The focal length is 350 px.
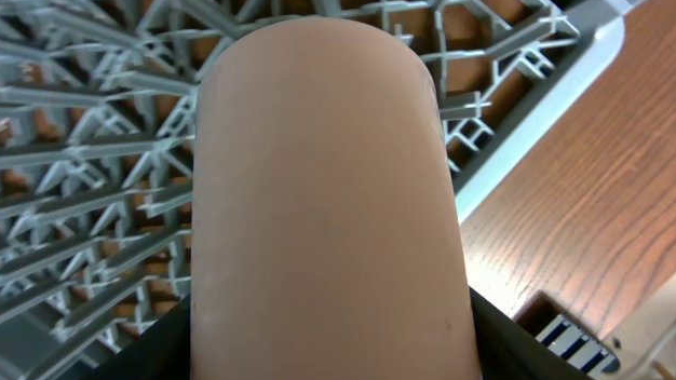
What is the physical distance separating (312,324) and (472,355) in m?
0.04

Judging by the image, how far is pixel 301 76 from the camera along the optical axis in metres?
0.07

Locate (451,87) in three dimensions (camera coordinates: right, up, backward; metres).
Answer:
(0.084, 0.075, -0.257)

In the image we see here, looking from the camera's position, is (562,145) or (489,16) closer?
(489,16)

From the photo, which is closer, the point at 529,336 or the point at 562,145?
the point at 529,336

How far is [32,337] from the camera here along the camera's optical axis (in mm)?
297

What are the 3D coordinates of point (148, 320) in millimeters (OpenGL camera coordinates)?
(-41, -28, -76)

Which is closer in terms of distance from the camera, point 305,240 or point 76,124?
point 305,240

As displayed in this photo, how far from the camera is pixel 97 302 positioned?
24.5cm

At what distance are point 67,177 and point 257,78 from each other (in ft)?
0.95

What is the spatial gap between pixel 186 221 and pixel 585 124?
0.33 meters

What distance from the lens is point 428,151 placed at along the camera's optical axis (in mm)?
81

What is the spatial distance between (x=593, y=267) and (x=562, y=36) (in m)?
0.18

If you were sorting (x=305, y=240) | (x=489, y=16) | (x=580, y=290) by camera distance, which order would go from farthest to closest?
(x=580, y=290), (x=489, y=16), (x=305, y=240)

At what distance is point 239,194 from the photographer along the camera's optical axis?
69mm

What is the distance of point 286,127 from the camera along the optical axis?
70mm

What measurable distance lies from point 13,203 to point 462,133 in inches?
13.63

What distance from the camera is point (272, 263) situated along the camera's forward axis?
6.3 centimetres

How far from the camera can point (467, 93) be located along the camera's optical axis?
246 millimetres

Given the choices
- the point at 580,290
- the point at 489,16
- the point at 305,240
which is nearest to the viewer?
the point at 305,240

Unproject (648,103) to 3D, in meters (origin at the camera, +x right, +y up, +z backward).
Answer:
(0.232, 0.065, -0.259)

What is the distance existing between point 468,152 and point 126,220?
276 mm

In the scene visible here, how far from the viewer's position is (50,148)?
26.1cm
